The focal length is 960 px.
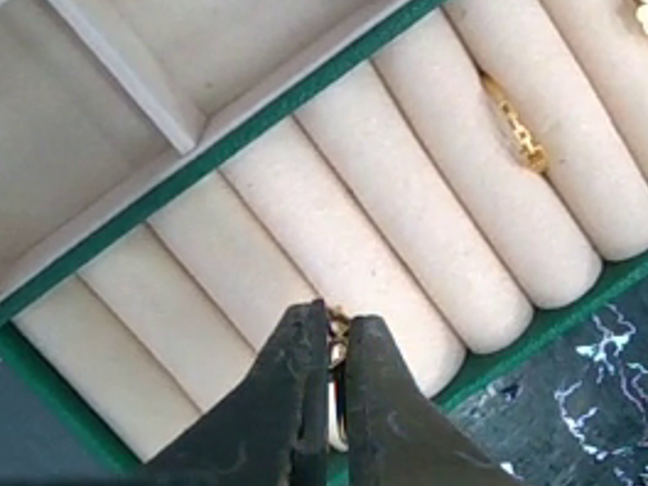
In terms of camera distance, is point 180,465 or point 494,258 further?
point 494,258

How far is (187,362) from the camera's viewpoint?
18.5 cm

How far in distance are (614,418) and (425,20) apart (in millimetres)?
106

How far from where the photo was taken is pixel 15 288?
0.172 m

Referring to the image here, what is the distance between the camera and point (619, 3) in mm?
166

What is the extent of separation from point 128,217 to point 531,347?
0.260ft

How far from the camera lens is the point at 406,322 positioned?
0.609ft

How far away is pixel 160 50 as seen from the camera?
0.587 feet

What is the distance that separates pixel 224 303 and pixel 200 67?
1.75 inches

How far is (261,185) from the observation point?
174 millimetres

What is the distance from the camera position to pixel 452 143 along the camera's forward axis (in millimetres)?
173

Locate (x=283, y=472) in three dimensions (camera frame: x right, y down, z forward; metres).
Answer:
(-0.003, 0.020, 0.083)

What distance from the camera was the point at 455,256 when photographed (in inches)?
7.06

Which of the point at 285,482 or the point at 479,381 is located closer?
the point at 285,482

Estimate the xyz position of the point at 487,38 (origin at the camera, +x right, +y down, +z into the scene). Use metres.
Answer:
(0.029, -0.036, 0.168)

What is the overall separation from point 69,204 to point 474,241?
78 mm

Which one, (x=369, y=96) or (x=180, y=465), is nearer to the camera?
(x=180, y=465)

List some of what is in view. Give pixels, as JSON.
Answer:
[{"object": "small gold ring", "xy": [342, 347]}]
